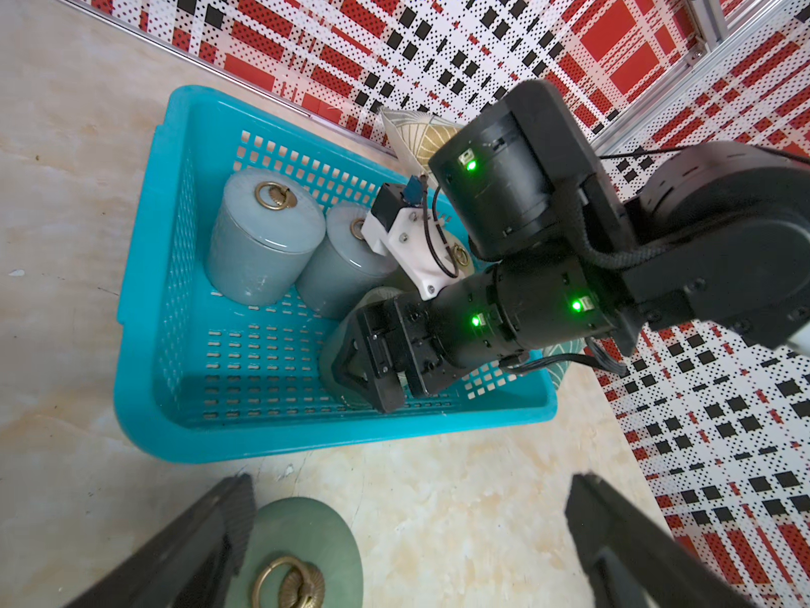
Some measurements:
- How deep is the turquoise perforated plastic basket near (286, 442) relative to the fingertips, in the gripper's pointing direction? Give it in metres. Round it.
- roughly 0.06m
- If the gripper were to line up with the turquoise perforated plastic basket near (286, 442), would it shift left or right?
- left
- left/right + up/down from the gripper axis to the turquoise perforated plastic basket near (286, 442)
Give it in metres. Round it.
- left: 0.06m / down: 0.05m
